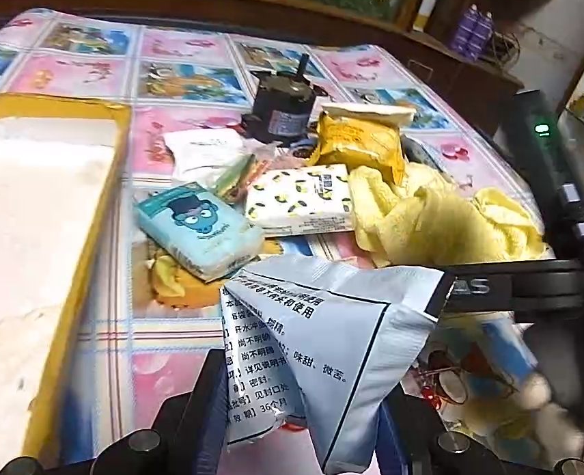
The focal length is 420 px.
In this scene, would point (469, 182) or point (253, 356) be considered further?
point (469, 182)

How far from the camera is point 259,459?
17.6cm

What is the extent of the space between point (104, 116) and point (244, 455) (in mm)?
267

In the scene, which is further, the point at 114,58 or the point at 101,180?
the point at 114,58

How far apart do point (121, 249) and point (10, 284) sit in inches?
2.96

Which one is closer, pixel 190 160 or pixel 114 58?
pixel 190 160

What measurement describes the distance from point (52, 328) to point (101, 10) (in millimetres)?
1261

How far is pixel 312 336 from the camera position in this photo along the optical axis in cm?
10.5

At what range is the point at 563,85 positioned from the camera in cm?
140.1

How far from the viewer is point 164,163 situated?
336 millimetres

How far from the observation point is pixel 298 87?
0.389 meters

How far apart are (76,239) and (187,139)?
5.82 inches

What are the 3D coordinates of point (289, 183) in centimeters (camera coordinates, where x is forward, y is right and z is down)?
(29.8, -0.1, -3.8)

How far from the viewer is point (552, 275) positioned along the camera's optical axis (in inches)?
5.56

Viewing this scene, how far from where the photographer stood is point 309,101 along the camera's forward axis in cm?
38.1

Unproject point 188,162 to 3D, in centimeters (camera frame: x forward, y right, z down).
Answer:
(32.8, -8.3, -6.1)

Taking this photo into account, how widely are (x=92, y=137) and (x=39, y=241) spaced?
0.114m

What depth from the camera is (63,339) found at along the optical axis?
144 millimetres

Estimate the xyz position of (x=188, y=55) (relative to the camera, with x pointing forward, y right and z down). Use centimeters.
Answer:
(55.1, -14.7, -26.2)

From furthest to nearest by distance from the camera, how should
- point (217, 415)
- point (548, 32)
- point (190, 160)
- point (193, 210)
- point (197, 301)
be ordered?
point (548, 32) > point (190, 160) > point (193, 210) > point (197, 301) > point (217, 415)

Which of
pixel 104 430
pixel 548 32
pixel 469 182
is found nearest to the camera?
pixel 104 430

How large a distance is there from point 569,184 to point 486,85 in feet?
5.439

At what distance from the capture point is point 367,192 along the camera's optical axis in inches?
11.69
